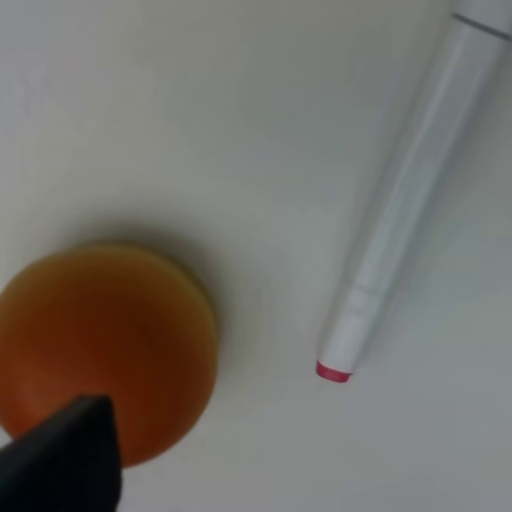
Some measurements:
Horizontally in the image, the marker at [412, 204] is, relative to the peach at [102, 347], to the right.
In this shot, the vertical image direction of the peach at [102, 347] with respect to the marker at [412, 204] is down.
